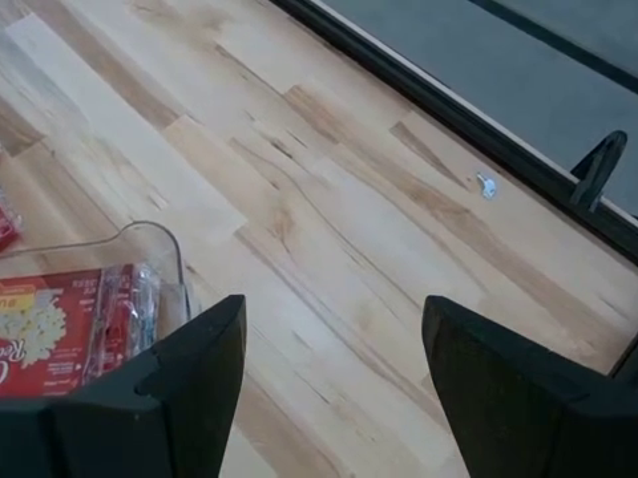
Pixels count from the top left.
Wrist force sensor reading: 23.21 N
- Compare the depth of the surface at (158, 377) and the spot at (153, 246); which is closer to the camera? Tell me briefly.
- That would be the surface at (158, 377).
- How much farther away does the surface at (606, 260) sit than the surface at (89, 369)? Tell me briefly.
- About 4.2 inches.
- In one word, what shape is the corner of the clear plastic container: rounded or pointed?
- Rounded
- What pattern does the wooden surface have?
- It has a wood-grain pattern of planks in lighter and darker tones.
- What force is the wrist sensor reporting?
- The wrist sensor is reporting a force of 23.21 N.
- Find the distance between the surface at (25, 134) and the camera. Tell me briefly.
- I'd estimate 17.8 inches.
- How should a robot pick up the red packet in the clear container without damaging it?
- Grip it gently by its edges
